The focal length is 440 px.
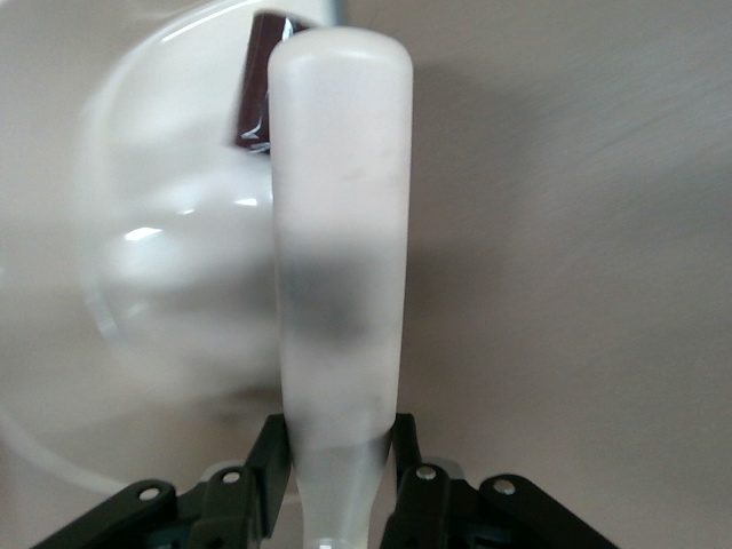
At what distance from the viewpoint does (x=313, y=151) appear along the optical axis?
0.115 metres

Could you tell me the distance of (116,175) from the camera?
223 mm

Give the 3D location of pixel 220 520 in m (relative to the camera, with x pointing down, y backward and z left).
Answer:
(0.052, -0.093, 0.031)

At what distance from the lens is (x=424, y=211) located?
0.648 ft

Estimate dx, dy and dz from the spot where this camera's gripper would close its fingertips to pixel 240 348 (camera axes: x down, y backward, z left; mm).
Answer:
(-24, -55, 53)

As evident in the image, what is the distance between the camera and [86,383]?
242 millimetres

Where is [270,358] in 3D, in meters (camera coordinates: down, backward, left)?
(0.040, -0.218, 0.048)

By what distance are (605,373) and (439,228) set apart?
94 mm

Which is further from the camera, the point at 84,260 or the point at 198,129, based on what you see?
the point at 84,260

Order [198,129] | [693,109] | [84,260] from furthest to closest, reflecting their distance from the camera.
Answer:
[84,260] > [198,129] > [693,109]

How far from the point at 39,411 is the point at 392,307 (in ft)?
0.750

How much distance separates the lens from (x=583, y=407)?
192mm

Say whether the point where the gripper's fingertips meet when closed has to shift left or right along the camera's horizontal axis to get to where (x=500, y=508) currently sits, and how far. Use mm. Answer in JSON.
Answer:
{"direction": "right", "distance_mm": 41}

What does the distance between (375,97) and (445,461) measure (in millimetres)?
105

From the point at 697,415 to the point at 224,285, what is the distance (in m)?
0.215

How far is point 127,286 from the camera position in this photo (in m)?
0.228

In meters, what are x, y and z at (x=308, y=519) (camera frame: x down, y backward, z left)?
(0.083, -0.150, 0.021)

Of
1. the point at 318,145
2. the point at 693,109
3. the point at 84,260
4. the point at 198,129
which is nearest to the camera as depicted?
the point at 318,145

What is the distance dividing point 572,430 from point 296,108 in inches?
6.92

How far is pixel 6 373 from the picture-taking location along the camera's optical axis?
0.796 ft

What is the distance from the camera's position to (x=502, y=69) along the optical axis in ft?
0.592

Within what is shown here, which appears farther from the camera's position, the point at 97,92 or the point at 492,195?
the point at 97,92

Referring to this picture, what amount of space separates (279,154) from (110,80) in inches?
6.19

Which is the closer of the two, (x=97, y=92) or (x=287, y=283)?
(x=287, y=283)

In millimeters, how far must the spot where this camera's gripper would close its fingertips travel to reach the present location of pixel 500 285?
93

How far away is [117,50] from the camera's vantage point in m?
0.216

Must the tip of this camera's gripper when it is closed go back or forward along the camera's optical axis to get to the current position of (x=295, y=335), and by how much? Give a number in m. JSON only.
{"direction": "back", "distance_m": 0.033}
